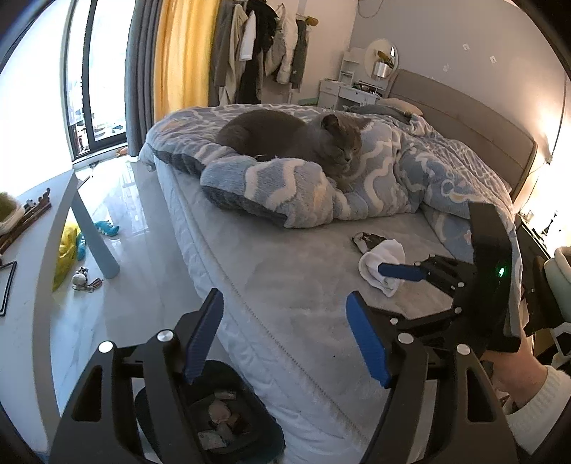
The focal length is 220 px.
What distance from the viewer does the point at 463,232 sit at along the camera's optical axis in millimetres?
383

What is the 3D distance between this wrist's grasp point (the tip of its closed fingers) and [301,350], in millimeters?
133

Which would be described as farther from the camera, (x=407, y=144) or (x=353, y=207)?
(x=407, y=144)

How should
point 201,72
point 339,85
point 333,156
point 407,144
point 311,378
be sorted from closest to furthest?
point 311,378 → point 333,156 → point 407,144 → point 201,72 → point 339,85

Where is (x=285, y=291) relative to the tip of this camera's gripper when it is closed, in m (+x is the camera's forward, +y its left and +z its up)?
(0.143, -0.003, -0.035)

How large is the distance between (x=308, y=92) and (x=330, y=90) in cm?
25.9

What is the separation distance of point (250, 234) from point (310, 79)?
2.413 metres

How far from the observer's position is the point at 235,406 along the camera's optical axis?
0.454 meters

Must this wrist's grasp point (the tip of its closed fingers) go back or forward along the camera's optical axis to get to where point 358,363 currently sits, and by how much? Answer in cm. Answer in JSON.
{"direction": "forward", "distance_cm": 7.4}

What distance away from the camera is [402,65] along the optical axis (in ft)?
4.823

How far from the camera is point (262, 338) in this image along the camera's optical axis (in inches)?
9.70

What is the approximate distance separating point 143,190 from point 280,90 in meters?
1.595

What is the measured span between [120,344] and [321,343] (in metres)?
0.684

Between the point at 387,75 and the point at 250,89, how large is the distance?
4.463 ft

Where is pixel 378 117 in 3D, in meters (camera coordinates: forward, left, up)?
(1.253, -0.654, 0.819)

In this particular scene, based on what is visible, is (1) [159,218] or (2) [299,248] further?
(1) [159,218]

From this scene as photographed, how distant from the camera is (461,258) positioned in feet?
1.217

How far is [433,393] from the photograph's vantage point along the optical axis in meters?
0.169

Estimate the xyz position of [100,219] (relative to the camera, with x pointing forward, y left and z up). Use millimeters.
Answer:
(880, 995, 92)

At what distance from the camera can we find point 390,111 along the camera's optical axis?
1336mm

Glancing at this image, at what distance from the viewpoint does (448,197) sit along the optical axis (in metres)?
0.396

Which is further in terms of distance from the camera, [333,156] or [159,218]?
[159,218]

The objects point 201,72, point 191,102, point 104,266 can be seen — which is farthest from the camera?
point 191,102

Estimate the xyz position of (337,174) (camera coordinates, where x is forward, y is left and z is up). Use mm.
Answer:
(404, -103, 121)

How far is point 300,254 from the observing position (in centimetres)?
31.9

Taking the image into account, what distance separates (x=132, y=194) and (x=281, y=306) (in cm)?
126.1

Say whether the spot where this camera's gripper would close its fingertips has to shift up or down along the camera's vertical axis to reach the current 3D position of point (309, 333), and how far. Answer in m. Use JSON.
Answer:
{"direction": "down", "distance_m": 0.077}
